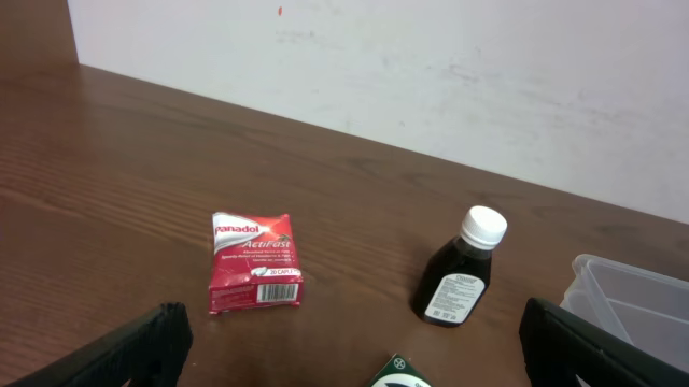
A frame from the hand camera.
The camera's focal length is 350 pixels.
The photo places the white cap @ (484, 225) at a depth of 25.5 cm.
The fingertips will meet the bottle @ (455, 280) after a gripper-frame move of 8.6 cm to the right, 11.1 cm down and 14.8 cm forward.
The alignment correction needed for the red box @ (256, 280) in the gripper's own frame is 6.8 cm to the left and 10.3 cm down.
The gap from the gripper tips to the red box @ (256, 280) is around 18.6 cm.
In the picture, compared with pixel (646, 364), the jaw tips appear higher.
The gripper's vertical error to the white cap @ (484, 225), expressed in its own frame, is 6.0 cm down.
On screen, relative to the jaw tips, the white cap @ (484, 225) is higher.
